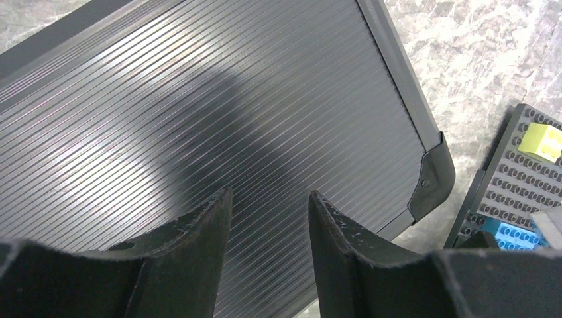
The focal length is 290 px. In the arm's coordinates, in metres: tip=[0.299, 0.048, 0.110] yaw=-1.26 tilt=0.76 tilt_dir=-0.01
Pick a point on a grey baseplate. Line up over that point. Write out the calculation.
Grey baseplate: pixel (197, 96)
Where the gripper would land: (265, 191)
Error right in the image ≈ -0.034 m
Error up in the image ≈ 0.049 m
Image right, in the arm's axes = (cos(yaw), sin(yaw)) = (cos(-1.26), sin(-1.26)) = (0.306, -0.952)
Image up, in the arm's axes = (-sin(yaw), cos(yaw)) = (0.952, 0.306)
Move = error right × image right + error up × image up = -0.034 × (0.306, -0.952) + 0.049 × (0.952, 0.306) = (0.036, 0.047) m
Target = tip + move = (0.299, 0.048) + (0.036, 0.047) = (0.335, 0.095) m
Length of the move = √(0.036² + 0.047²) = 0.059 m
Lined up before moving (within 0.02 m)? 0.059 ≥ 0.02, so no
